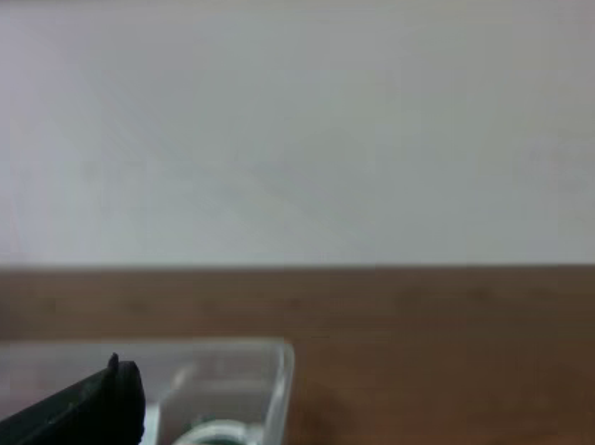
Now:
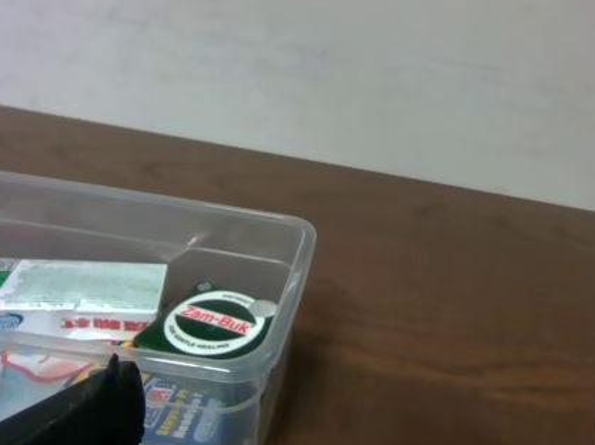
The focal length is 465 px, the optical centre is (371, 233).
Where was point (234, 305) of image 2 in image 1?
[226, 438]
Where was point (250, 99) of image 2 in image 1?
[225, 222]
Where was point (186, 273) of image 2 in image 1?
[178, 408]
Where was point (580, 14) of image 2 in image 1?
[506, 96]
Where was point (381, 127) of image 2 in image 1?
[351, 225]
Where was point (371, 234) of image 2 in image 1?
[357, 331]
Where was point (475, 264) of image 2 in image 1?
[462, 342]
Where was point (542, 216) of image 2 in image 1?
[519, 279]
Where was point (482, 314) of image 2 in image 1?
[475, 393]
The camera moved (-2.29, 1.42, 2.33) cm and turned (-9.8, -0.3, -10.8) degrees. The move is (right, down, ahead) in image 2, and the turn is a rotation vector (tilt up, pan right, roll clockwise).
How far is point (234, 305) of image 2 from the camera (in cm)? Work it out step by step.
Match in image 1: (226, 438)
Lens distortion: small
Corrected for the turn = (226, 438) rotated by (9.8, 0.3, 10.8) degrees = (209, 321)
Disparity in x = 209 − 234 = -25 px
Pixels from centre = 209 − 371 = -162 px
Depth = (focal length × move right − pixels from centre × move ahead) / disparity = (465 × (-2.29) − (-162) × 2.33) / (-25) = (-1064.85 − (-377.46)) / (-25) = -687.39 / (-25) = 27.5 cm
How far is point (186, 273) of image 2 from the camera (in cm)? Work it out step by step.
Match in image 1: (178, 408)
Lens distortion: small
Corrected for the turn = (178, 408) rotated by (9.8, 0.3, 10.8) degrees = (168, 285)
Disparity in x = 168 − 186 = -18 px
Pixels from centre = 168 − 371 = -203 px
Depth = (focal length × move right − pixels from centre × move ahead) / disparity = (465 × (-2.29) − (-203) × 2.33) / (-18) = (-1064.85 − (-472.99)) / (-18) = -591.86 / (-18) = 32.9 cm
